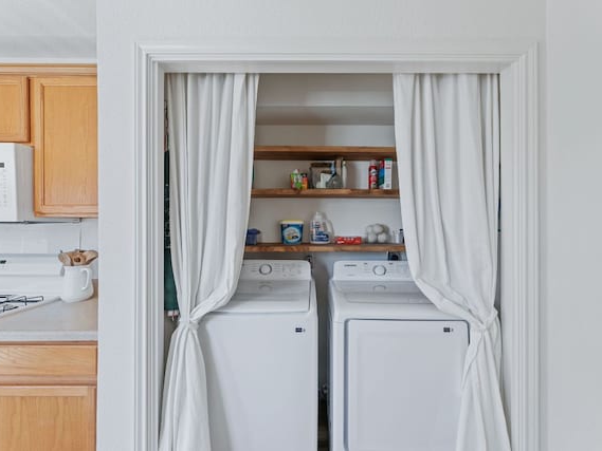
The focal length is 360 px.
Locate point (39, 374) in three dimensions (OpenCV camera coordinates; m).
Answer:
(-1.20, 0.69, 1.70)

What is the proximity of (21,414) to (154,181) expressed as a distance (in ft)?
4.22

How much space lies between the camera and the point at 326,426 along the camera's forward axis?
2296mm

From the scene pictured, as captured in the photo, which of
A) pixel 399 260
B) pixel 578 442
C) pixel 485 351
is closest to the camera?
pixel 578 442

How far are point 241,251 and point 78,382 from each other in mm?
981

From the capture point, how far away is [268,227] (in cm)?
246

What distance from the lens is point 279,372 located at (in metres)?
1.60

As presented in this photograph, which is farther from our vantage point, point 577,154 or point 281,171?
point 281,171

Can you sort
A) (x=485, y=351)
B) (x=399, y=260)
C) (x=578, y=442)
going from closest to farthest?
(x=578, y=442)
(x=485, y=351)
(x=399, y=260)

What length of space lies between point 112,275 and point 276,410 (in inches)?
35.3

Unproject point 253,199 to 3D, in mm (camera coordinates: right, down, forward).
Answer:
(-313, -174, 2411)

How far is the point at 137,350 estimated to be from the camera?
1.42 metres

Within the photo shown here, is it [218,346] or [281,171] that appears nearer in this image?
[218,346]

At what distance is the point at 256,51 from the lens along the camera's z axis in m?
1.39

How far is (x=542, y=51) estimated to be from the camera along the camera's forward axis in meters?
1.39

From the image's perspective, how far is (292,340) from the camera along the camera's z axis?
1.61 metres

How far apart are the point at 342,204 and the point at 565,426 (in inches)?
62.7

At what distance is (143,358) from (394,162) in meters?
1.75

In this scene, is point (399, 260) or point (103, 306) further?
point (399, 260)

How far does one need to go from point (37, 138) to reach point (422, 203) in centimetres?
229

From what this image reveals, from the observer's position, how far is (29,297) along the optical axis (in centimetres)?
233

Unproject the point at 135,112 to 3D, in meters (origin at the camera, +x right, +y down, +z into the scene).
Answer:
(-0.63, -0.43, 1.40)

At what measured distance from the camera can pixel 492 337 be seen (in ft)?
4.94
